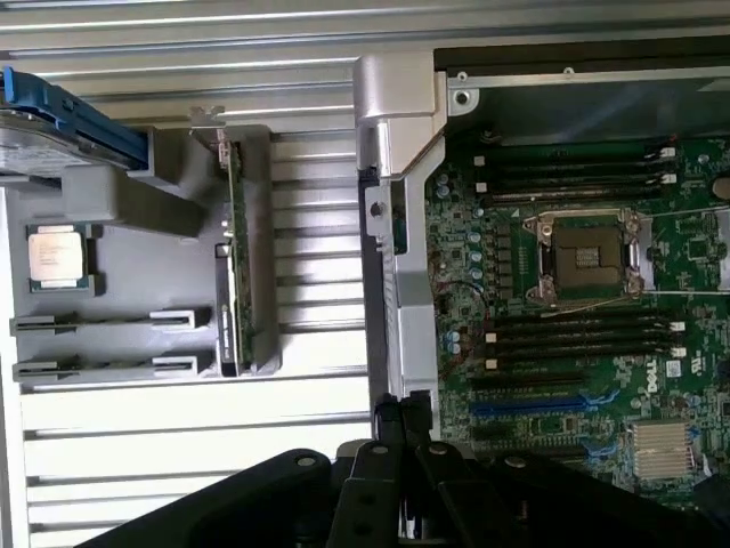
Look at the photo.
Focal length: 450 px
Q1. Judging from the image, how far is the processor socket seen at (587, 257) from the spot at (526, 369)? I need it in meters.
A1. 0.102

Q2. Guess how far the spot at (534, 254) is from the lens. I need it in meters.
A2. 0.359

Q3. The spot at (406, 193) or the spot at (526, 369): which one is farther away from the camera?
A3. spot at (526, 369)

